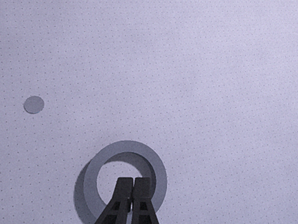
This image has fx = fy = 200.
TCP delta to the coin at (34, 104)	145 mm left / 27 mm up / 148 mm forward
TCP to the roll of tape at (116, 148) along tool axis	128 mm
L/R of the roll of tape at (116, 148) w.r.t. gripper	left
